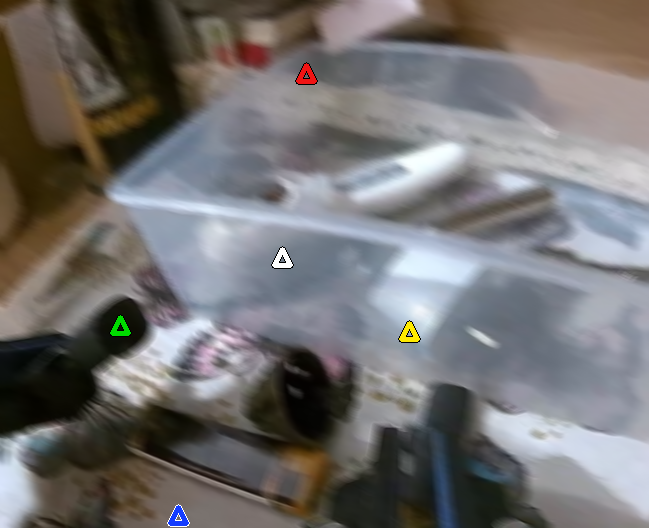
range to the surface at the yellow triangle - 14.3 cm
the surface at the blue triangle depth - 14.3 cm
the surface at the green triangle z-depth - 14.7 cm
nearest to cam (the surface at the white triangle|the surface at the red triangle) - the surface at the white triangle
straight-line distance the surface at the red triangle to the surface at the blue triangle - 23.7 cm
